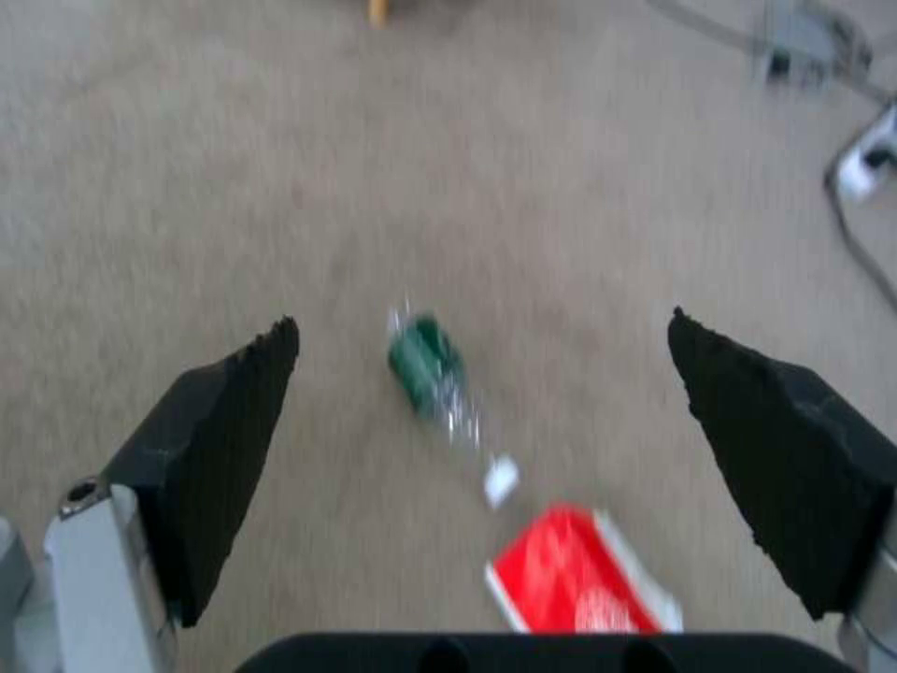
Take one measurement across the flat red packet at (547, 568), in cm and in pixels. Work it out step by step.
Real span: about 12.5 cm
Opposite edges: (485, 568), (644, 568)
Apparent span = 644 - 485 = 159 px
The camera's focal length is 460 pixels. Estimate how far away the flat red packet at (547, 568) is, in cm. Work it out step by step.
Depth = focal length * real span / apparent span = 460 * 12.5 / 159 = 36.2 cm
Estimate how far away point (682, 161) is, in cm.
75.2
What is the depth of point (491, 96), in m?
0.789
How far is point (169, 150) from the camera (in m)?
0.627
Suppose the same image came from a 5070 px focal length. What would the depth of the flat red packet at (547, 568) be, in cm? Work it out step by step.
Depth = focal length * real span / apparent span = 5070 * 12.5 / 159 = 398.6 cm
